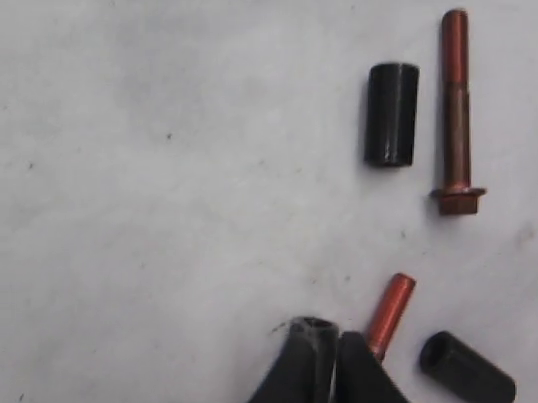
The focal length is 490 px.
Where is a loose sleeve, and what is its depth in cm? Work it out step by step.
Location: (467, 374)
Edges: (453, 394), (481, 355)
Apparent size = √((481 - 453)² + (394 - 355)²) = 48 px
Physical size ≈ 1.9 cm
Depth = focal length × physical size / apparent size = 490 × 1.9 / 48 = 19.4 cm
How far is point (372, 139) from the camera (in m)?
0.18
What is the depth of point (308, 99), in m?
0.18
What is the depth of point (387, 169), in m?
0.19
